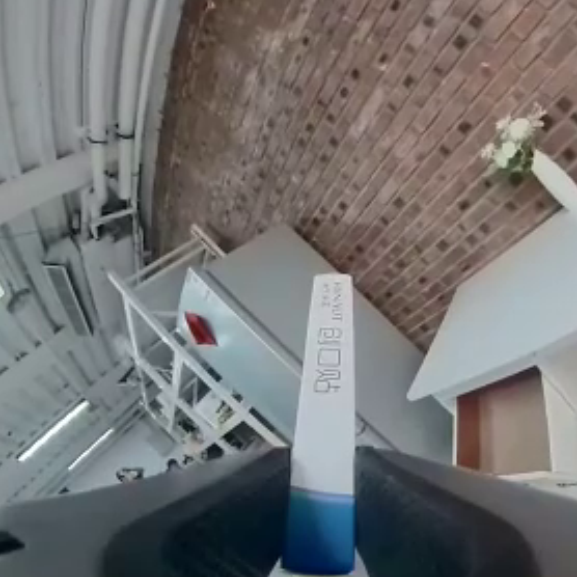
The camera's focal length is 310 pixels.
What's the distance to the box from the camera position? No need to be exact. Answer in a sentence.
The depth is 5 inches.
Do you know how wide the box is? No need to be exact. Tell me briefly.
Somewhere near 1 inch.
